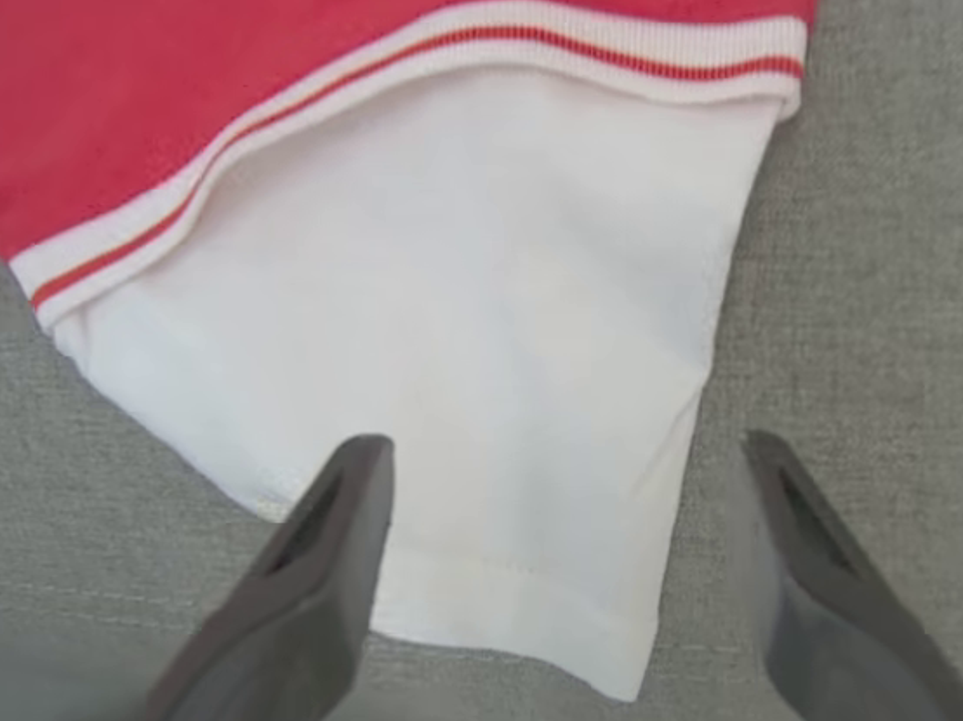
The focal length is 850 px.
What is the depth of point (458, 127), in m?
0.152
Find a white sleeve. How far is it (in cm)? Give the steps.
Location: (452, 318)
Edge pixels: (157, 263), (697, 399)
Size in the image = √((697 − 157)² + (399 − 263)²) = 557 px
True size ≈ 10.9 cm
Distance from the camera = focal length × true size / size in the image = 850 × 10.9 / 557 = 16.6 cm
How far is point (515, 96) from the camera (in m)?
0.148
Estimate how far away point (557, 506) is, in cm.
15.8
